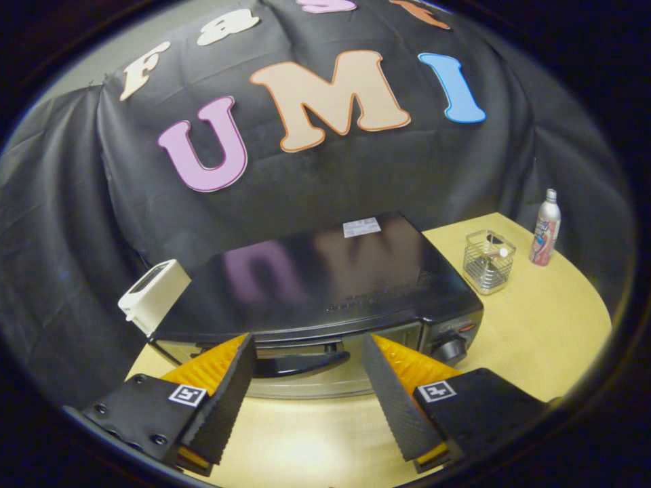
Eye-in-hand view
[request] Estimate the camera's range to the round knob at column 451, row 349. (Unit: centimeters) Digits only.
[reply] 14.8
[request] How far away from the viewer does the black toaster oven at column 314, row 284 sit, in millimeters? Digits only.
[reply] 204
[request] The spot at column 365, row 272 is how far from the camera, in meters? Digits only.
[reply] 0.203
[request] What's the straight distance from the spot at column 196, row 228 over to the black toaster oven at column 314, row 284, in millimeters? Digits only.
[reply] 656
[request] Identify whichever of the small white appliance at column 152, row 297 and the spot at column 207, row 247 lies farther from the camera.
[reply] spot at column 207, row 247
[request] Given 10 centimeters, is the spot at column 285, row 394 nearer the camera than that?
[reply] no
